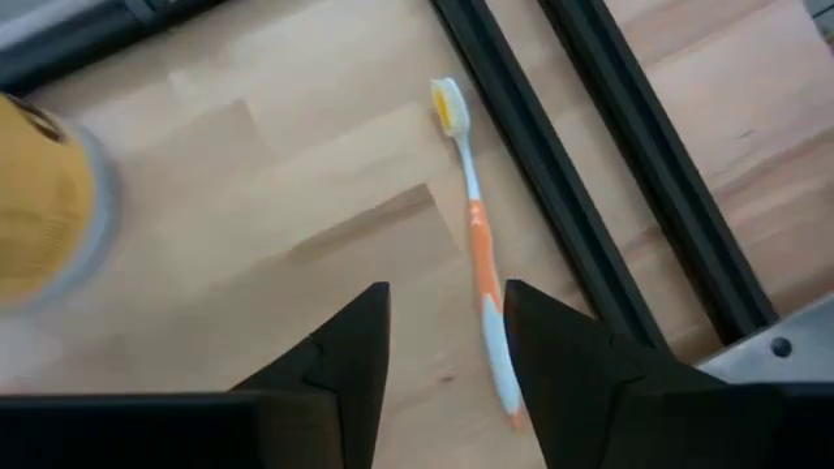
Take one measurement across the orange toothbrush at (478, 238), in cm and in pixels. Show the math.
True span ≈ 18.7 cm
Edge pixels: (445, 78), (518, 425)
Span in pixels = sqrt((518 - 445)^2 + (425 - 78)^2) = 355 px
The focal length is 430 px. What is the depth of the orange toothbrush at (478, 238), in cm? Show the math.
Depth = focal length * true span / span in pixels = 430 * 18.7 / 355 = 22.7 cm
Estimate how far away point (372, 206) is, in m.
0.23
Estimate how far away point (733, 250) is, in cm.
20.8
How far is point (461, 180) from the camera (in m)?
0.23
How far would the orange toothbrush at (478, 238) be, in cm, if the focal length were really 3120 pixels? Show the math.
Depth = focal length * true span / span in pixels = 3120 * 18.7 / 355 = 164.3 cm
